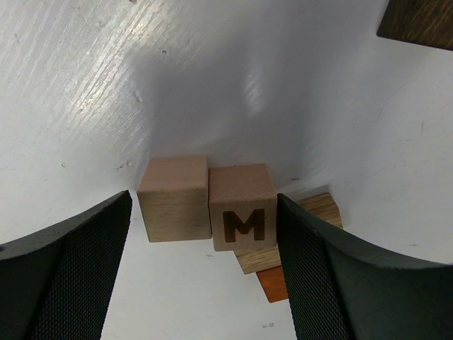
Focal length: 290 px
Prompt: Which direction, left or right, aligns the end effector with the pale tan board at (322, 205)?
a. left b. right
Response: b

Prompt: Tell me which way, left or right, the TCP should go for the light wood block at (172, 193).
a. right b. left
Response: b

Prompt: From this vantage point, how far off is the pale tan board at (322, 205)?
a. 31.6 cm b. 134.1 cm c. 65.1 cm d. 15.4 cm
Response: d

